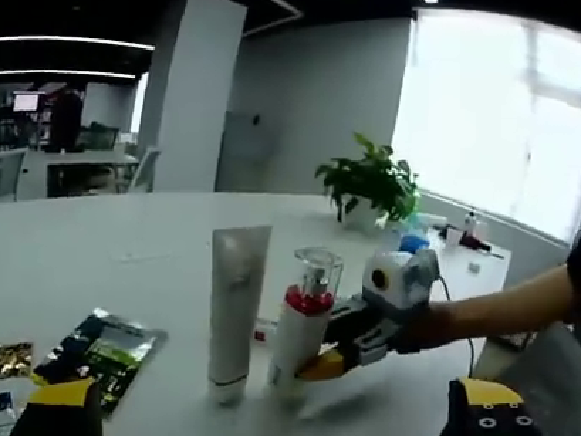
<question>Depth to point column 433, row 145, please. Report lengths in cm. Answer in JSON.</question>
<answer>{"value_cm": 232.9}</answer>
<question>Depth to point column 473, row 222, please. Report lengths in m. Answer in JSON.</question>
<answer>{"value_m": 1.386}</answer>
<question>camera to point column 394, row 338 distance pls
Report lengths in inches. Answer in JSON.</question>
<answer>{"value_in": 11.6}</answer>
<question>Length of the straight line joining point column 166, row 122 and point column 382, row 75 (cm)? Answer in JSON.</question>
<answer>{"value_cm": 215.4}</answer>
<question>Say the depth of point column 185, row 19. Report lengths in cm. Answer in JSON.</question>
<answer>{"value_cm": 245.9}</answer>
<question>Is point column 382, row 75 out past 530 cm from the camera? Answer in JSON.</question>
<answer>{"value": false}</answer>
